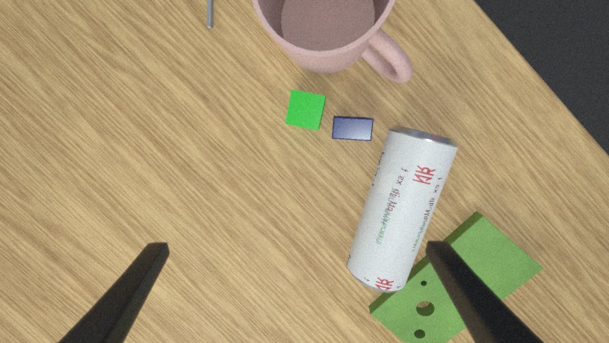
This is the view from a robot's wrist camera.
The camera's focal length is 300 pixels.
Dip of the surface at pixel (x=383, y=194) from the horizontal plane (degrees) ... 46 degrees
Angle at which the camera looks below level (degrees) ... 77 degrees
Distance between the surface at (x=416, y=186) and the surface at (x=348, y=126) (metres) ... 0.07 m
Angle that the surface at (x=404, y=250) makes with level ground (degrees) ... 20 degrees
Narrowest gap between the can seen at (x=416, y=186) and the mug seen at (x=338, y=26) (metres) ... 0.03 m
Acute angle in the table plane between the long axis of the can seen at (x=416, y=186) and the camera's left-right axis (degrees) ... 76 degrees
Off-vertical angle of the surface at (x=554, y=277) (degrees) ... 90 degrees
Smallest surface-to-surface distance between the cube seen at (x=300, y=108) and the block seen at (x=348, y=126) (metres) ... 0.01 m
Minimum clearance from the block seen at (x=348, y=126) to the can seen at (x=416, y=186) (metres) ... 0.01 m
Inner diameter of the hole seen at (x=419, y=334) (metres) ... 0.01 m
